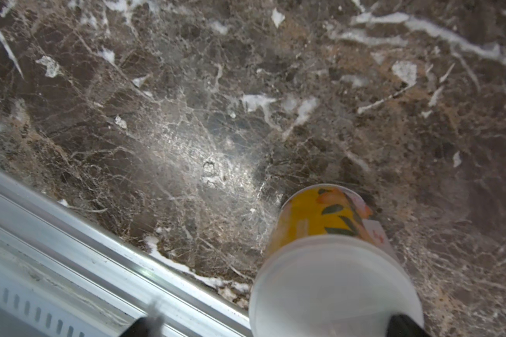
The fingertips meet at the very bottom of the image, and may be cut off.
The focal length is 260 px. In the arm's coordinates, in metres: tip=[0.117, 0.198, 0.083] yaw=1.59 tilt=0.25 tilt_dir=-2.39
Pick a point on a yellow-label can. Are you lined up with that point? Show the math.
Yellow-label can: pixel (327, 216)
Where the gripper would land: (274, 318)
Gap right in the image: about 0.019 m
Gap up in the image: about 0.031 m
Image right, in the arm's axes = (cos(yaw), sin(yaw)) = (cos(1.59), sin(1.59)) = (-0.019, 1.000)
Image up, in the arm's axes = (-sin(yaw), cos(yaw)) = (-1.000, -0.019)
Move = gap right * image right + gap up * image up = 0.019 * (-0.019, 1.000) + 0.031 * (-1.000, -0.019) = (-0.031, 0.018) m
New position = tip + move = (0.117, 0.198) + (-0.031, 0.018) = (0.086, 0.216) m
Distance to move = sqrt((-0.031)^2 + 0.018^2) = 0.036 m
Lined up (within 0.02 m)? 0.036 >= 0.02, so no
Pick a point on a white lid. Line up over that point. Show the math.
White lid: pixel (331, 313)
Where the gripper would land: (274, 318)
Gap right in the image: about 0.022 m
Gap up in the image: about 0.004 m
Image right, in the arm's axes = (cos(yaw), sin(yaw)) = (cos(1.59), sin(1.59)) = (-0.019, 1.000)
Image up, in the arm's axes = (-sin(yaw), cos(yaw)) = (-1.000, -0.019)
Move = gap right * image right + gap up * image up = 0.022 * (-0.019, 1.000) + 0.004 * (-1.000, -0.019) = (-0.004, 0.022) m
New position = tip + move = (0.117, 0.198) + (-0.004, 0.022) = (0.113, 0.220) m
Distance to move = sqrt((-0.004)^2 + 0.022^2) = 0.022 m
Lined up before the move (within 0.02 m)? 0.022 >= 0.02, so no
